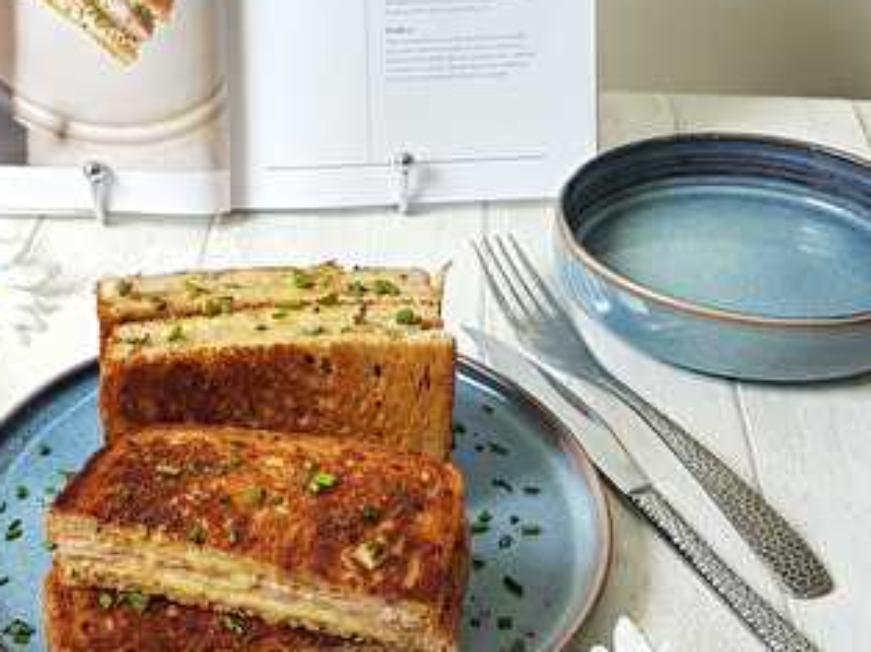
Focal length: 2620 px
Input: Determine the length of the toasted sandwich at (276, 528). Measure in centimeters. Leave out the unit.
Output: 12.4
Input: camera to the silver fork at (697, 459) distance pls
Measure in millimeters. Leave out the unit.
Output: 904
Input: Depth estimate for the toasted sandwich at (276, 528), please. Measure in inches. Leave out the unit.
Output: 31.2
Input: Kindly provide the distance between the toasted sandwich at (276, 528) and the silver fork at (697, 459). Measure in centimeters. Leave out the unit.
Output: 18.2
